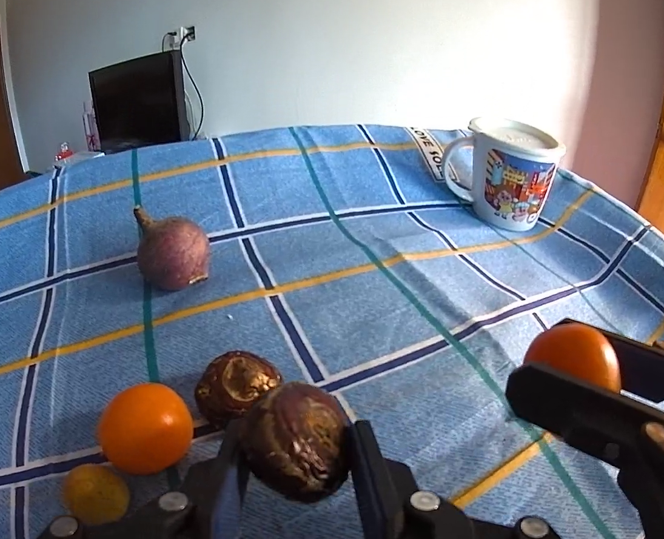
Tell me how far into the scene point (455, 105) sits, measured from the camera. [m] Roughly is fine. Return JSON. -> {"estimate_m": 0.99}
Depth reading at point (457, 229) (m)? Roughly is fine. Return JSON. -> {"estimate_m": 0.32}
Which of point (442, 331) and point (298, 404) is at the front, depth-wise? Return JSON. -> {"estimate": "point (298, 404)"}
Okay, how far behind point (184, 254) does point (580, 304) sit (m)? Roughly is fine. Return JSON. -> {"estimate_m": 0.04}
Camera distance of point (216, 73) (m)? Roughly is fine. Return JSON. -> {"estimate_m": 1.35}
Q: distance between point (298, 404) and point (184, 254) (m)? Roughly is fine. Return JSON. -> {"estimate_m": 0.14}
